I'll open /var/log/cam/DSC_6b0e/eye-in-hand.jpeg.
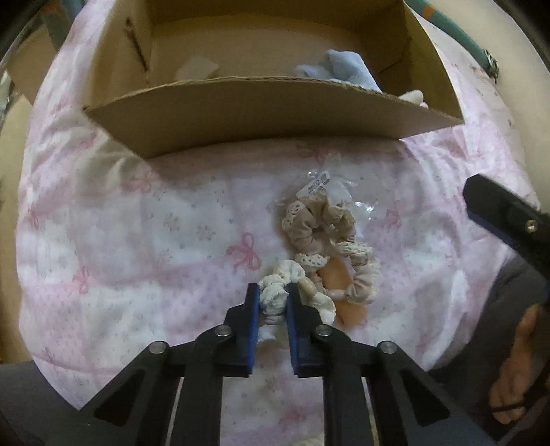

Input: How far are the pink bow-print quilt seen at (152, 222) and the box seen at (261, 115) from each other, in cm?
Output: Around 9.4 centimeters.
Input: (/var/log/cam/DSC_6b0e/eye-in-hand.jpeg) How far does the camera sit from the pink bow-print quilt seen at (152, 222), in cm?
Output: Around 12.3 centimeters.
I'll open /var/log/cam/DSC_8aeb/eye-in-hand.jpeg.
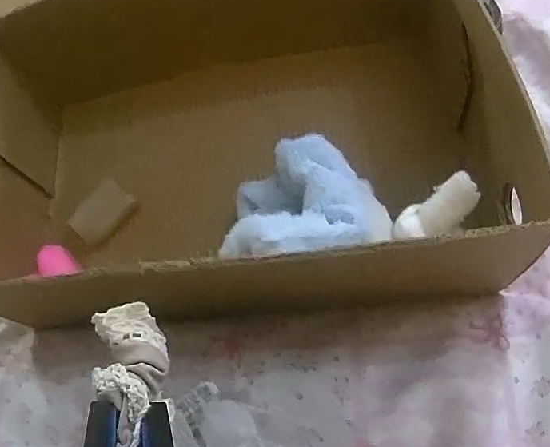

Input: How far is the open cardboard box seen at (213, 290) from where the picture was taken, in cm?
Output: Around 20.0 centimeters.
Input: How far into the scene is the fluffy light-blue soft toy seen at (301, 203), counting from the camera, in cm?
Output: Around 23.4 centimeters.
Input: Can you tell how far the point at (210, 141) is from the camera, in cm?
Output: Around 30.9 centimeters.
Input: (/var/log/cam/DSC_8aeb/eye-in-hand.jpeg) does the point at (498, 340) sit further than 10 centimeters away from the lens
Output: Yes.
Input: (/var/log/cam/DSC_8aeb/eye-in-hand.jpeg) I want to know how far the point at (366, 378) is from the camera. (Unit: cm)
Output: Around 20.8 centimeters.
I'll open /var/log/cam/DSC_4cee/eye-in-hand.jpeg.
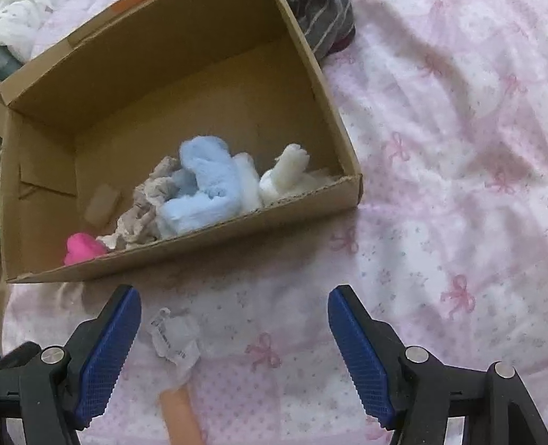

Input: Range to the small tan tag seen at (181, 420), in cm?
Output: Around 19.2 centimeters.
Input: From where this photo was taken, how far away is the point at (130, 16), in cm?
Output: Around 19.7 centimeters.
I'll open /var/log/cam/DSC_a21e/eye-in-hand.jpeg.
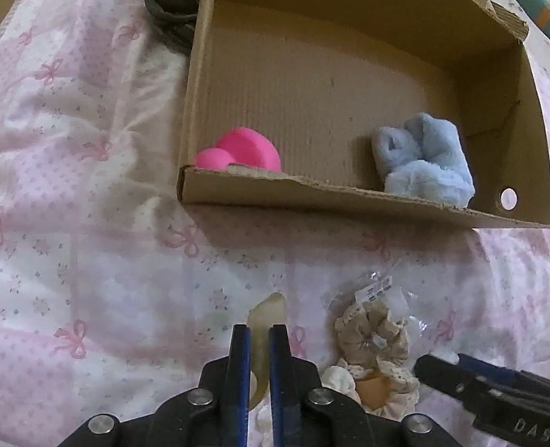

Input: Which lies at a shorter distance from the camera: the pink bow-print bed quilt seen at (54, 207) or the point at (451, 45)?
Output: The pink bow-print bed quilt seen at (54, 207).
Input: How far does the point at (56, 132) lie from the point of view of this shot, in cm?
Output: Around 17.5 centimeters.
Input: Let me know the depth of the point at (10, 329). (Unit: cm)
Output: Around 12.9 centimeters.
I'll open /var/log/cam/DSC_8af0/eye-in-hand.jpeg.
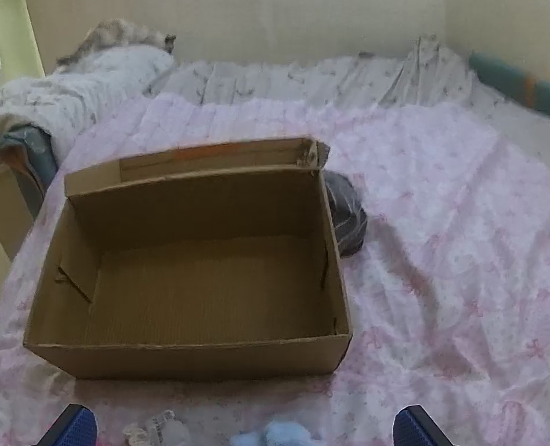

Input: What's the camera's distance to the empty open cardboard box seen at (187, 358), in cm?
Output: Around 26.3 centimeters.
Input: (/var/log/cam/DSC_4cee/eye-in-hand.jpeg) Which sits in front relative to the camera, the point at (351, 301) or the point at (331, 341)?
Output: The point at (351, 301).
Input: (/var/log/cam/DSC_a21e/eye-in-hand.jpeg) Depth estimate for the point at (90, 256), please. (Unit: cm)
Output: Around 15.5 centimeters.
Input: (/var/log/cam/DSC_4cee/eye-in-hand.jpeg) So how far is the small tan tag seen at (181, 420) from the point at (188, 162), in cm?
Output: Around 18.4 centimeters.
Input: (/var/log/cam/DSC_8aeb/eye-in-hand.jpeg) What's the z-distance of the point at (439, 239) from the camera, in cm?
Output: Around 16.3 centimeters.
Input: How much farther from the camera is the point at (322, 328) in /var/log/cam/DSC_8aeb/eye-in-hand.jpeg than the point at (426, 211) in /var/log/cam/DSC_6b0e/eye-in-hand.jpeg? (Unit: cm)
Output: 5.8 centimeters.
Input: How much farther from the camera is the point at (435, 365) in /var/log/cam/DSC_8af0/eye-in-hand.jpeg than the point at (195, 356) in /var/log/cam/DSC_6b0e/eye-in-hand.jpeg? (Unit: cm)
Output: 24.8 centimeters.
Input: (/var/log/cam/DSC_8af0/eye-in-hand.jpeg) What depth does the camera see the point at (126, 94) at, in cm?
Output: Around 95.7 centimeters.
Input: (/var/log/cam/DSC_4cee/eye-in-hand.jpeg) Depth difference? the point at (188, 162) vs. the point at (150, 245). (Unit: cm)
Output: Around 5.1 centimeters.
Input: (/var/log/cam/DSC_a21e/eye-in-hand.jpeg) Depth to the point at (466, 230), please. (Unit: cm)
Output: Around 26.2 centimeters.
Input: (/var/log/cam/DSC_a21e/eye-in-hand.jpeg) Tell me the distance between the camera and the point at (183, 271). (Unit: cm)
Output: Around 17.0 centimeters.
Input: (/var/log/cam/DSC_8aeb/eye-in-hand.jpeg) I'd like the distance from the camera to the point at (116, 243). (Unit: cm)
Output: Around 28.9 centimeters.
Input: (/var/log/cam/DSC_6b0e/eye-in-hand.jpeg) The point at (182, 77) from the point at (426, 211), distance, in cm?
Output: Around 25.0 centimeters.
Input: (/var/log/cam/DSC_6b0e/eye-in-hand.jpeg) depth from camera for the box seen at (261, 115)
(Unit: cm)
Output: Around 11.3 centimeters.
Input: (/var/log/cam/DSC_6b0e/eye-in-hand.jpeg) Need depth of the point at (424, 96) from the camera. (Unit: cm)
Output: Around 16.2 centimeters.
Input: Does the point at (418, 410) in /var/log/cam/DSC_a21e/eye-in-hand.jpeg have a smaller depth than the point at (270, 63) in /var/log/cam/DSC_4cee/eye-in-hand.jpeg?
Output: Yes.
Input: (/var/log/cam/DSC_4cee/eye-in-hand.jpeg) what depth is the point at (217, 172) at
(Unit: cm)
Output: Around 21.4 centimeters.
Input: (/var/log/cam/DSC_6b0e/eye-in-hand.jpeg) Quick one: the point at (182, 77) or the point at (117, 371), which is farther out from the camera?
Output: The point at (182, 77).
